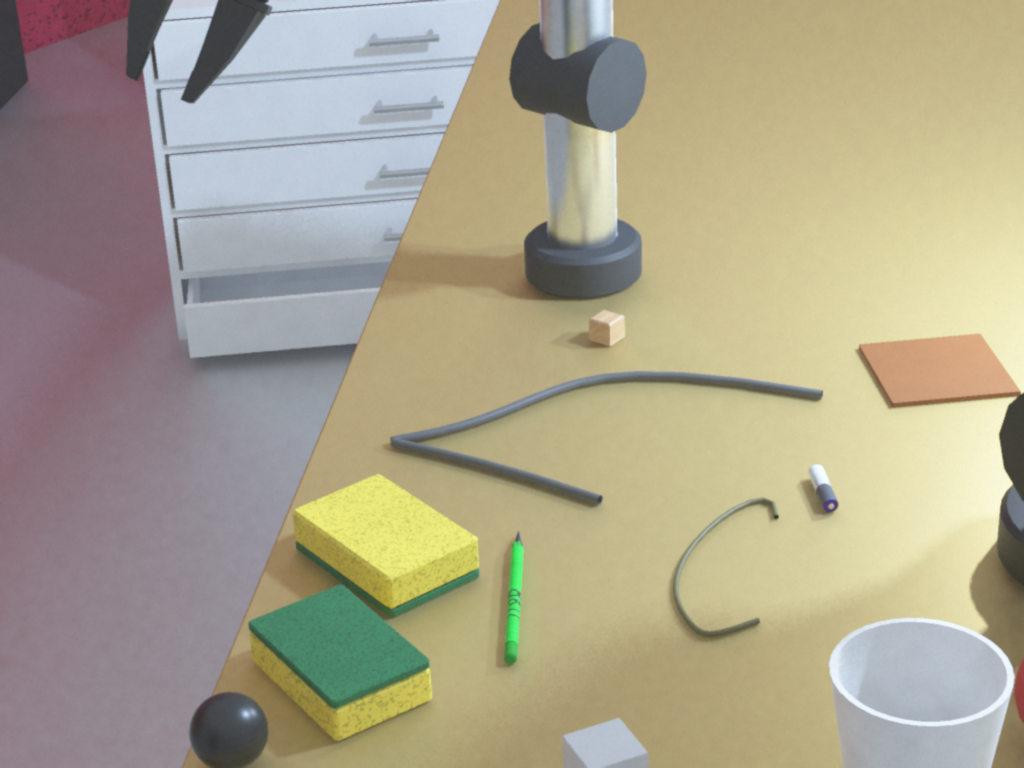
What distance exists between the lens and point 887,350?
1.52 meters

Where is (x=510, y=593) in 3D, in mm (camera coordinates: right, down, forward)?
(-1, 127, 1255)

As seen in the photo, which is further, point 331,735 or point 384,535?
point 384,535

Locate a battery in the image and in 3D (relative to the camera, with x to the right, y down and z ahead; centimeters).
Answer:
[823,488], at (20.2, 6.8, 134.0)

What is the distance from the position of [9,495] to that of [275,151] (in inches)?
25.60

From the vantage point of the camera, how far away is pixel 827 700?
45.64 inches

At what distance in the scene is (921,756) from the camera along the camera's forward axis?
0.99 metres

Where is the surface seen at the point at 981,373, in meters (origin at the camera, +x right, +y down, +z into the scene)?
(0.337, -0.008, 1.482)

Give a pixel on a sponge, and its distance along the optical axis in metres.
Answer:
(386,545), 1.266 metres

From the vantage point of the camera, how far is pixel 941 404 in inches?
57.20

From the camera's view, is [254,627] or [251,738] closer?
[251,738]

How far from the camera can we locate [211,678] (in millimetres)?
2418

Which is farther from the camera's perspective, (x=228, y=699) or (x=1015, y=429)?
(x=1015, y=429)

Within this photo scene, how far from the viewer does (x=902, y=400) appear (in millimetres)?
1452

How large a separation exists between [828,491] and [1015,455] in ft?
0.49

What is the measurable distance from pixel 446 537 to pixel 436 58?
184.8 cm

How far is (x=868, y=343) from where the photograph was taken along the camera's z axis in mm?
1531

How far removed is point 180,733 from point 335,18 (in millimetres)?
1136

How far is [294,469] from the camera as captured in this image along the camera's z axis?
2.84m
